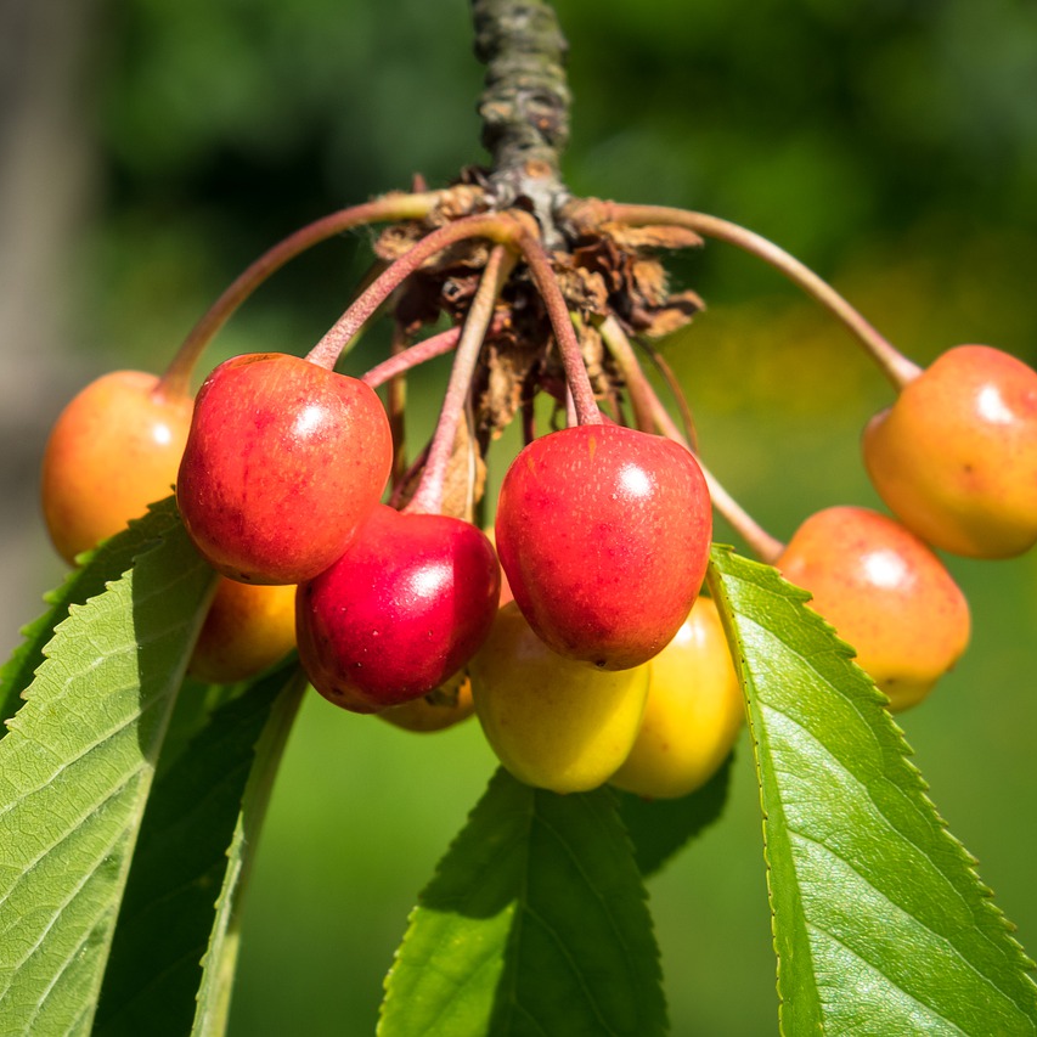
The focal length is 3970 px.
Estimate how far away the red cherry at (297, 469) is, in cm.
36.6
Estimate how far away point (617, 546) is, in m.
0.364
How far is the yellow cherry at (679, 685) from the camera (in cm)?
39.8
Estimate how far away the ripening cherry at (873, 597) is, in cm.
39.9
